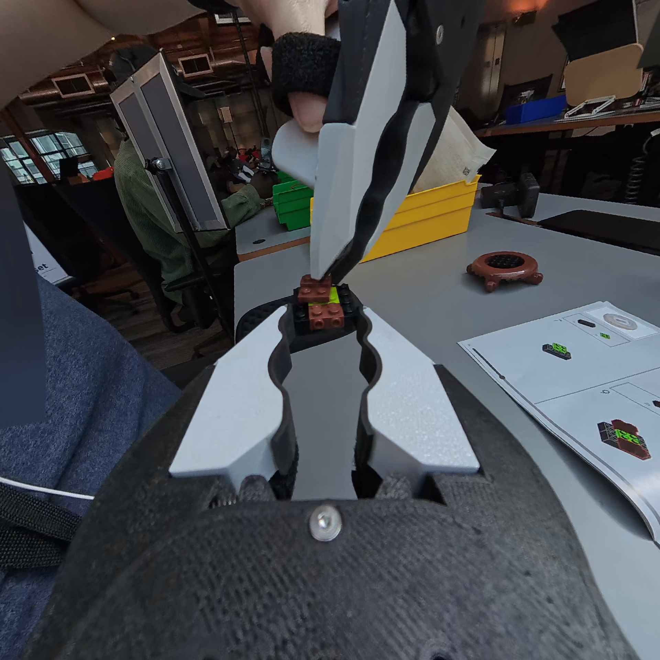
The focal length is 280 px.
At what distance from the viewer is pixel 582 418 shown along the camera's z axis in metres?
0.213

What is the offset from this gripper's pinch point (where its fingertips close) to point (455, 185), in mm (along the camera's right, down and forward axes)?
(226, -245, 341)

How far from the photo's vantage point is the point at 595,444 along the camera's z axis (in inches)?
7.59

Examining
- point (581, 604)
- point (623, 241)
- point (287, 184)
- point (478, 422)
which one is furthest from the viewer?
point (287, 184)

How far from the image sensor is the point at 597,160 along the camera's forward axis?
1610 millimetres

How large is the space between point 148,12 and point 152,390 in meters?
0.316

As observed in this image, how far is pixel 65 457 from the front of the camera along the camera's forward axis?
0.160 m

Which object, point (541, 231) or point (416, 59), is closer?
point (416, 59)

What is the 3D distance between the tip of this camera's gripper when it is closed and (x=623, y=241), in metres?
0.533

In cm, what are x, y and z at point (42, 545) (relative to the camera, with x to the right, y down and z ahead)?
(-13.8, 10.3, 13.3)

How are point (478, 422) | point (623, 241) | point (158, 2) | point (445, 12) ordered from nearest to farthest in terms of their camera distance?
point (478, 422), point (445, 12), point (158, 2), point (623, 241)

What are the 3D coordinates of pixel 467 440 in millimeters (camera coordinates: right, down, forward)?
(34, 27, 68)

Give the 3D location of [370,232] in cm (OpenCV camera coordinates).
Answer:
(2.1, -5.1, 14.5)

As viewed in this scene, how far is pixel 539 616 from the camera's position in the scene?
0.132 ft

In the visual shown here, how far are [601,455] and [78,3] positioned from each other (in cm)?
53.1

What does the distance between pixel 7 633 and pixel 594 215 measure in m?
0.816

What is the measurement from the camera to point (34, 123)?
4.790m

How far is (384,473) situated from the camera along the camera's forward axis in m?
0.075

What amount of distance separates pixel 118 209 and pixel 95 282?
2.632 meters

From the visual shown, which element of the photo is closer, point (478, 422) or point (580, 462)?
point (478, 422)

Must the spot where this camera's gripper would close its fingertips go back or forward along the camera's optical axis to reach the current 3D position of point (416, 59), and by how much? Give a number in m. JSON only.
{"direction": "back", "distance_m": 0.027}

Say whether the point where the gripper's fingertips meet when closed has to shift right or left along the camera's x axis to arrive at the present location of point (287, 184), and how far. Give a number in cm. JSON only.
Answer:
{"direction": "left", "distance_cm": 13.3}

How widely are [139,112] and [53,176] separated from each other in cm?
635.3

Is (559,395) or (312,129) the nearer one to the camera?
(312,129)

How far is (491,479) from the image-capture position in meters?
0.061

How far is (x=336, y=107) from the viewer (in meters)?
0.106

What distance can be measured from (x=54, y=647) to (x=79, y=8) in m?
0.408
